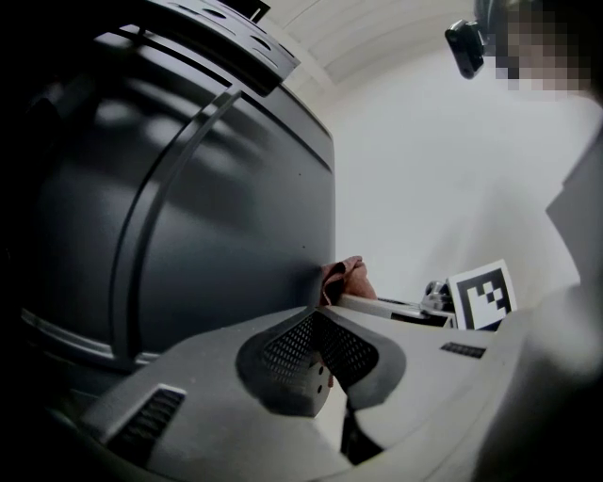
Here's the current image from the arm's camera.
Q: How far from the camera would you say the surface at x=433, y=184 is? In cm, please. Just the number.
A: 32.8
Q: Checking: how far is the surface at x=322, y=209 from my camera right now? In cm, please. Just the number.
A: 24.3
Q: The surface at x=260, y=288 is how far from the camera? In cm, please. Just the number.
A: 14.3
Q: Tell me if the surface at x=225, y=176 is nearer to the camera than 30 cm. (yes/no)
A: Yes
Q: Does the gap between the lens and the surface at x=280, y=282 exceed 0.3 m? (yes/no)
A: No
